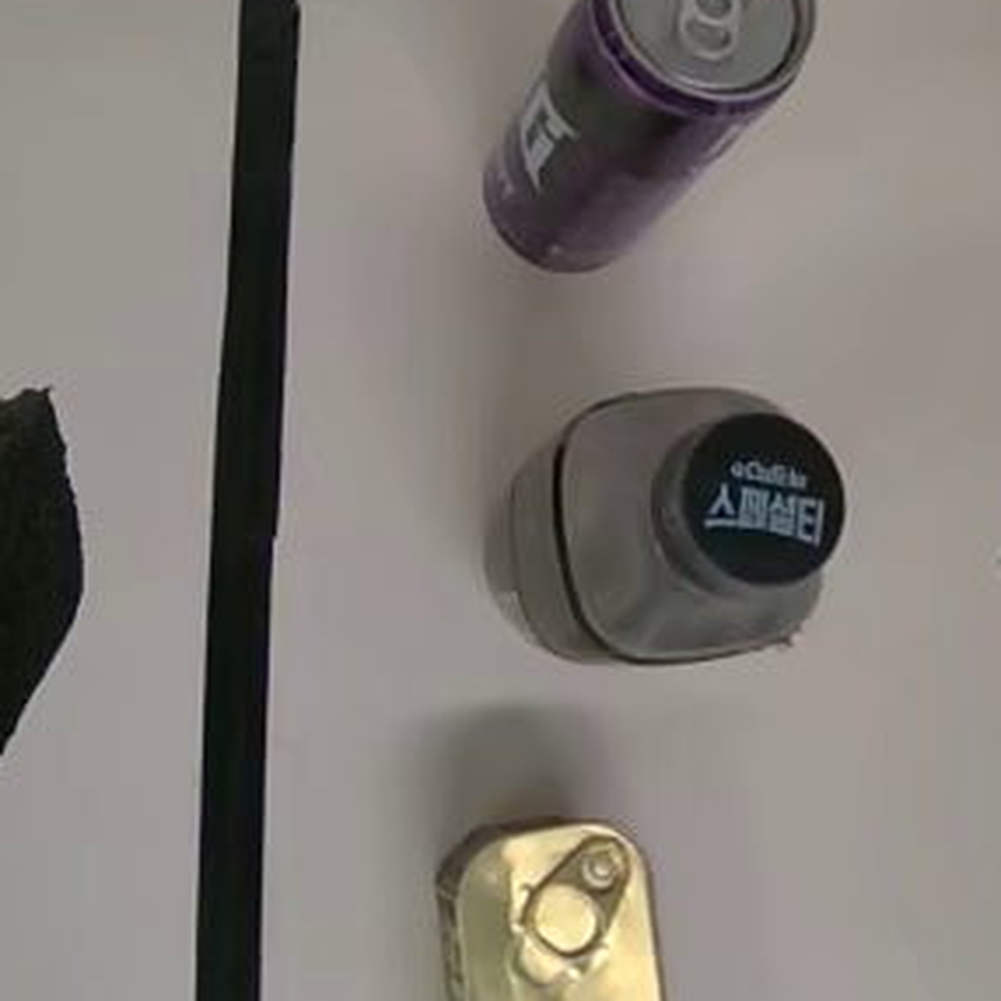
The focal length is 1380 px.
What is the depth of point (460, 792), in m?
0.421
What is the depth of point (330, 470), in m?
0.432
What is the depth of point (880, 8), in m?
0.532
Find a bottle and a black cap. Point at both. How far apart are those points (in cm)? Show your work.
Bottle: pixel (663, 533), depth ~ 30.1 cm
Black cap: pixel (757, 495), depth ~ 29.6 cm
Difference across the image ~ 2.2 cm
Depth difference = 30.1 - 29.6 = 0.5 cm
Total distance = sqrt(difference across the image**2 + depth difference**2) = sqrt(2.2**2 + 0.5**2) = 2.3 cm
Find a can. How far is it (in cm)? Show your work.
Location: (687, 26)
Opposite edges: (572, 15), (713, 156)
Size in the image = sqrt((713 - 572)**2 + (156 - 15)**2) = 199 px
Physical size ~ 5.1 cm
Depth = focal length * physical size / size in the image = 1380 * 5.1 / 199 = 35.4 cm
